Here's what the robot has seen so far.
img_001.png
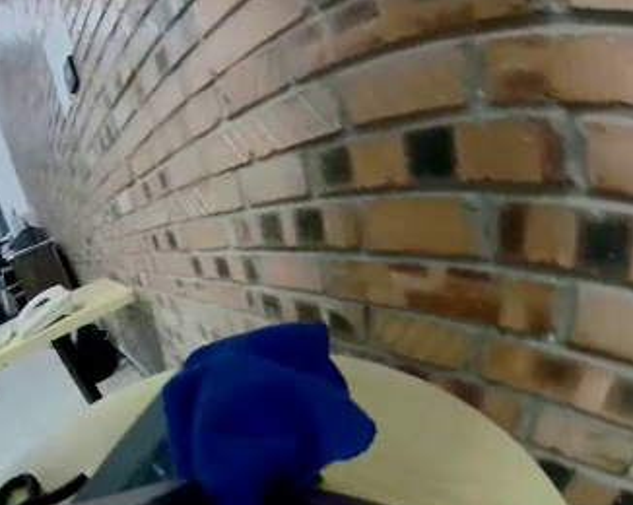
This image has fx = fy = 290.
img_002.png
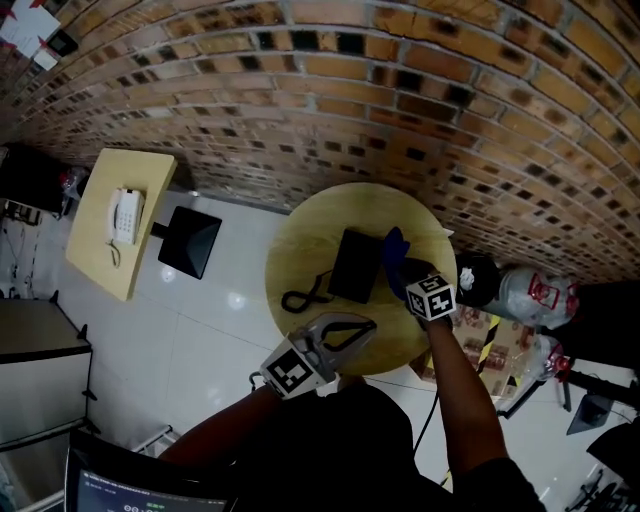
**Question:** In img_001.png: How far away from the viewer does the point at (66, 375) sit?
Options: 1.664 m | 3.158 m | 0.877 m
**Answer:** 1.664 m

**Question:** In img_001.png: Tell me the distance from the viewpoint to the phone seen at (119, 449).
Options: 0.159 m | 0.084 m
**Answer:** 0.159 m

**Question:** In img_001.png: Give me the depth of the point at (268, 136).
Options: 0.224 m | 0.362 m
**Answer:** 0.362 m

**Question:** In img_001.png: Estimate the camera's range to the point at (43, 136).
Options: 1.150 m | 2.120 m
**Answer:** 1.150 m

